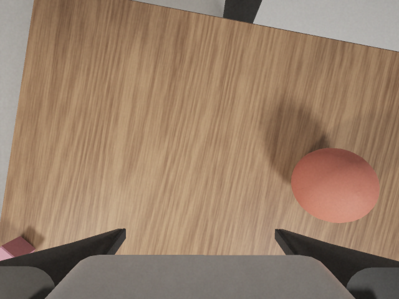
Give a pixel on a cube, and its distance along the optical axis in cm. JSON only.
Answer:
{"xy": [15, 249], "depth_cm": 23.3}

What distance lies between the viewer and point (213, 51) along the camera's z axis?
231mm

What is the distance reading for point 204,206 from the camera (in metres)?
0.241

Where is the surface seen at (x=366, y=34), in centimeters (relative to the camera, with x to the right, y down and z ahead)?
(66.7, -45.7, 81.2)

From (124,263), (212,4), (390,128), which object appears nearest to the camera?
(124,263)

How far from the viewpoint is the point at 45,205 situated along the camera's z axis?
247 mm

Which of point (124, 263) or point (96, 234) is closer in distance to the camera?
point (124, 263)

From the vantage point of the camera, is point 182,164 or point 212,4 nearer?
point 182,164

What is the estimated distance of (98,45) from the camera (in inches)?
9.25

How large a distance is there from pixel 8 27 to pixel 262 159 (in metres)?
1.195

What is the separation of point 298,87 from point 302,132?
52mm

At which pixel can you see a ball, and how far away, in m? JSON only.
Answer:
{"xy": [335, 185], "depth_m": 0.168}

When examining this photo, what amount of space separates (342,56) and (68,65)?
31.2 cm

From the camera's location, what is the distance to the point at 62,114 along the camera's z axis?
0.788ft

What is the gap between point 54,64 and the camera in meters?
0.238

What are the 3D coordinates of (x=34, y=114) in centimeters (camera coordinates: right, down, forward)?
(-19.6, -4.2, 24.1)

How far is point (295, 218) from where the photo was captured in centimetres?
23.8

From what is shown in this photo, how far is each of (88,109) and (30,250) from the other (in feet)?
0.600

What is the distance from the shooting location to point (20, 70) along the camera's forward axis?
2.829ft
